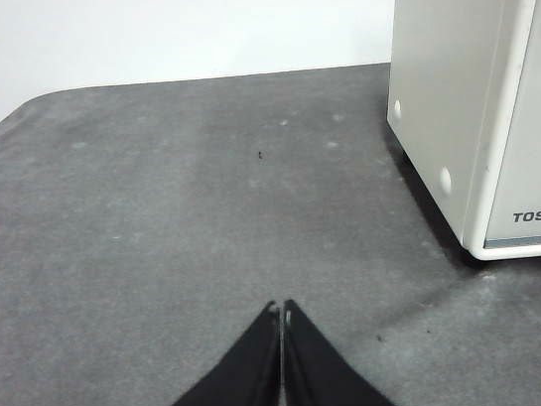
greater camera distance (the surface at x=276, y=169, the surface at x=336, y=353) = the surface at x=276, y=169
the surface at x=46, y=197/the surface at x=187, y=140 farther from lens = the surface at x=187, y=140
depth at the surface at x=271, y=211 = 37 cm
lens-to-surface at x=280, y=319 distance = 11 cm
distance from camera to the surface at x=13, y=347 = 27 cm
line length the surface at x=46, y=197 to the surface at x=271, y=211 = 22 cm
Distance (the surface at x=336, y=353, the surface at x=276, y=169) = 35 cm
